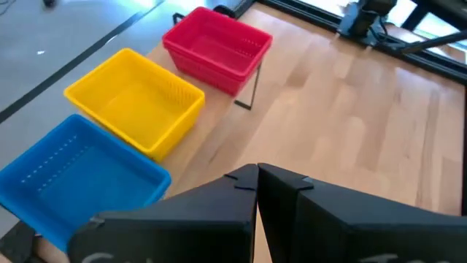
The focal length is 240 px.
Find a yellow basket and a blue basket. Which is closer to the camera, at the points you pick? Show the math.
Yellow basket: at (141, 101), depth ≈ 37.8 cm
Blue basket: at (82, 175), depth ≈ 30.8 cm
Comparison: 30.8 < 37.8
Closer to the camera: blue basket
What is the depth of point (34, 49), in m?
1.66
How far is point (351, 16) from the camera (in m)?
0.75
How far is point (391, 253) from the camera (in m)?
0.04
